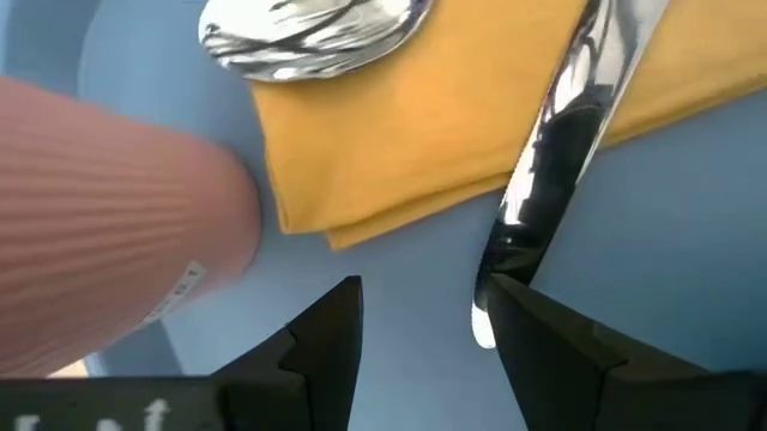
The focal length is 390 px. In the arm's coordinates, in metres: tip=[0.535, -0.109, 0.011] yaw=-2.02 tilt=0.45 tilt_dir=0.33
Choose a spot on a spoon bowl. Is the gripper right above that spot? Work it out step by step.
Spoon bowl: pixel (313, 30)
Spot straight below the gripper: (428, 282)
Error right in the picture ≈ -0.024 m
Error up in the picture ≈ 0.067 m
Picture right, in the arm's axes = (cos(yaw), sin(yaw)) = (cos(-2.02), sin(-2.02)) = (-0.434, -0.901)
Picture up, in the arm's axes = (-sin(yaw), cos(yaw)) = (0.901, -0.434)
Move = error right × picture right + error up × picture up = -0.024 × (-0.434, -0.901) + 0.067 × (0.901, -0.434) = (0.071, -0.007) m
Goal = tip + move = (0.535, -0.109) + (0.071, -0.007) = (0.606, -0.116) m
Length of the move = √(0.071² + (-0.007)²) = 0.071 m
Lined up (within 0.02 m)? 0.071 ≥ 0.02, so no
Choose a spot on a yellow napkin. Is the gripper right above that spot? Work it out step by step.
Yellow napkin: pixel (396, 133)
Spot straight below the gripper: (428, 282)
Error right in the picture ≈ -0.005 m
Error up in the picture ≈ 0.042 m
Picture right, in the arm's axes = (cos(yaw), sin(yaw)) = (cos(-2.02), sin(-2.02)) = (-0.434, -0.901)
Picture up, in the arm's axes = (-sin(yaw), cos(yaw)) = (0.901, -0.434)
Move = error right × picture right + error up × picture up = -0.005 × (-0.434, -0.901) + 0.042 × (0.901, -0.434) = (0.040, -0.014) m
Goal = tip + move = (0.535, -0.109) + (0.040, -0.014) = (0.575, -0.123) m
Length of the move = √(0.040² + (-0.014)²) = 0.042 m
Lined up (within 0.02 m)? 0.042 ≥ 0.02, so no
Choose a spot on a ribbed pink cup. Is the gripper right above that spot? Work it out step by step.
Ribbed pink cup: pixel (109, 228)
Spot straight below the gripper: (428, 282)
Error right in the picture ≈ -0.053 m
Error up in the picture ≈ 0.018 m
Picture right, in the arm's axes = (cos(yaw), sin(yaw)) = (cos(-2.02), sin(-2.02)) = (-0.434, -0.901)
Picture up, in the arm's axes = (-sin(yaw), cos(yaw)) = (0.901, -0.434)
Move = error right × picture right + error up × picture up = -0.053 × (-0.434, -0.901) + 0.018 × (0.901, -0.434) = (0.039, 0.040) m
Goal = tip + move = (0.535, -0.109) + (0.039, 0.040) = (0.574, -0.069) m
Length of the move = √(0.039² + 0.040²) = 0.056 m
Lined up (within 0.02 m)? 0.056 ≥ 0.02, so no
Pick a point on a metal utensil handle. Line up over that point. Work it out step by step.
Metal utensil handle: pixel (563, 157)
Spot straight below the gripper: (428, 282)
Error right in the picture ≈ 0.036 m
Error up in the picture ≈ 0.034 m
Picture right, in the arm's axes = (cos(yaw), sin(yaw)) = (cos(-2.02), sin(-2.02)) = (-0.434, -0.901)
Picture up, in the arm's axes = (-sin(yaw), cos(yaw)) = (0.901, -0.434)
Move = error right × picture right + error up × picture up = 0.036 × (-0.434, -0.901) + 0.034 × (0.901, -0.434) = (0.015, -0.047) m
Goal = tip + move = (0.535, -0.109) + (0.015, -0.047) = (0.550, -0.156) m
Length of the move = √(0.015² + (-0.047)²) = 0.049 m
Lined up to begin with (within 0.02 m)? 0.049 ≥ 0.02, so no
